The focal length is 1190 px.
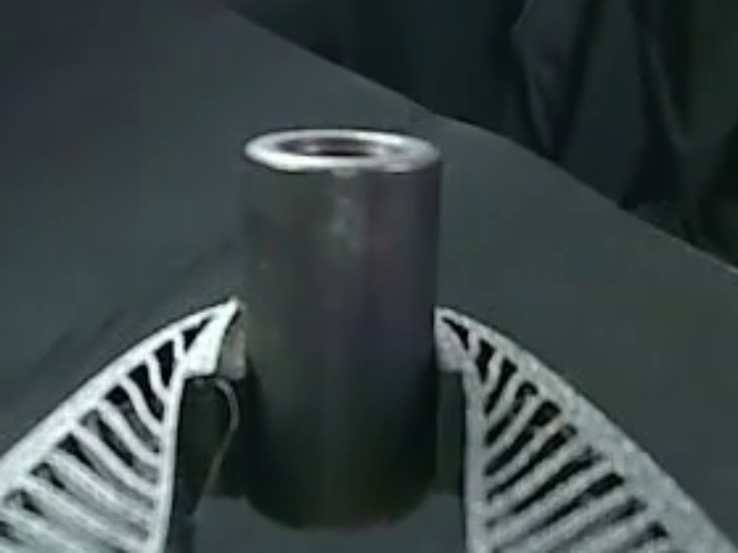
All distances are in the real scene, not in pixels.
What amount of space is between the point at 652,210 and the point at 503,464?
3.020 feet

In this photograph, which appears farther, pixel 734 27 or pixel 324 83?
pixel 734 27

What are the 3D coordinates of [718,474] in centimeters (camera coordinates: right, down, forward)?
(11.5, 6.5, 39.7)

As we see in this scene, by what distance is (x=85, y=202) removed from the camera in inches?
17.74

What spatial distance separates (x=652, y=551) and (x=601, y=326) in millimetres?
358

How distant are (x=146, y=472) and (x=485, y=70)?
2.302ft

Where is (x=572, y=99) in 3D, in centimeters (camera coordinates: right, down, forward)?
(15.3, -13.2, 88.0)

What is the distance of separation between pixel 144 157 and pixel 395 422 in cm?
37.3

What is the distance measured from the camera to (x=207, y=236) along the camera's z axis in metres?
0.448

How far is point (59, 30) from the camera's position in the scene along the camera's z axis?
54.8 cm

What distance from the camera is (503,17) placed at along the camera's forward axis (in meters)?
0.785

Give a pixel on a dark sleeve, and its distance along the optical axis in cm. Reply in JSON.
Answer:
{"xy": [337, 250], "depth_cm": 11.8}

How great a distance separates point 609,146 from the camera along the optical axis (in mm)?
923

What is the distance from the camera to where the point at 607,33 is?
0.884 metres

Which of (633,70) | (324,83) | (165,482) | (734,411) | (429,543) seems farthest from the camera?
(633,70)

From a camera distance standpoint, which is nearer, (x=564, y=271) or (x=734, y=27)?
(x=564, y=271)

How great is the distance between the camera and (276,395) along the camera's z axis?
0.406ft

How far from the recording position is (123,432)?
0.111 m
